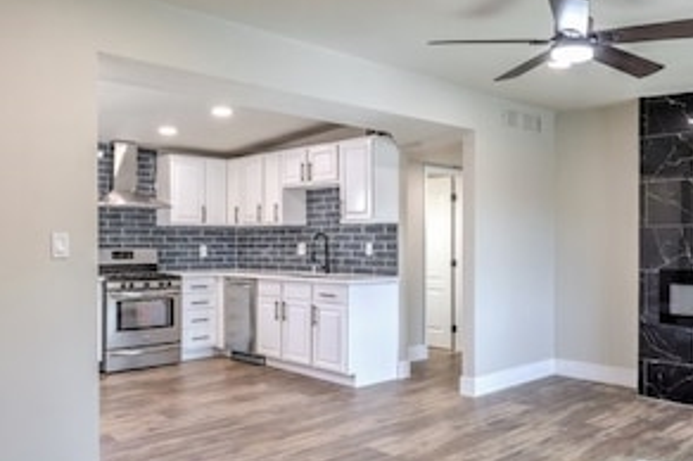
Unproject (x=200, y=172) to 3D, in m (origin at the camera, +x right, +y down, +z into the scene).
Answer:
(-1.70, -0.68, 7.88)

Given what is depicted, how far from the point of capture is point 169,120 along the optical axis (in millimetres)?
6232

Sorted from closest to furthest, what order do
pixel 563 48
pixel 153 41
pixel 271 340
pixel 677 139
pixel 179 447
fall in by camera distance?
pixel 563 48 < pixel 153 41 < pixel 179 447 < pixel 677 139 < pixel 271 340

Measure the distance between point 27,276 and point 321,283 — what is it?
3259 mm

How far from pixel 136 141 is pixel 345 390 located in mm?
3741

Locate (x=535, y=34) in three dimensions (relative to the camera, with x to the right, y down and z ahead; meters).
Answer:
(1.10, -1.13, 3.77)

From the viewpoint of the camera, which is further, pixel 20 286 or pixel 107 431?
pixel 107 431

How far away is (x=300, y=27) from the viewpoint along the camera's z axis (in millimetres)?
3767

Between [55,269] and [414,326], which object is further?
[414,326]

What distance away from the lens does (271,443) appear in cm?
422

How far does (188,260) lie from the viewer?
8193mm

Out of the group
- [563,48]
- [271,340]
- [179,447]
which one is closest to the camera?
[563,48]

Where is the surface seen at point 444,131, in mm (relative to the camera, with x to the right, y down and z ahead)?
(819, -806, 5377)

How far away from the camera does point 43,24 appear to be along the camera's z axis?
10.1ft

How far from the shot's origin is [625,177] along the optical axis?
5817mm

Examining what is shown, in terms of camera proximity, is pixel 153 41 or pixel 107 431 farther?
pixel 107 431

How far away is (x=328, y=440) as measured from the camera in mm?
4241

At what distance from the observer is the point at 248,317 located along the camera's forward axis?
7046 mm

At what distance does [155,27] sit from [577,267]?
14.3 feet

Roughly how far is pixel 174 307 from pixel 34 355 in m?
4.03

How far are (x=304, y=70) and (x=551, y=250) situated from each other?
3316 millimetres

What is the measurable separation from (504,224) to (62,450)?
12.7ft

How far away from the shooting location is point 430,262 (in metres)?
7.97
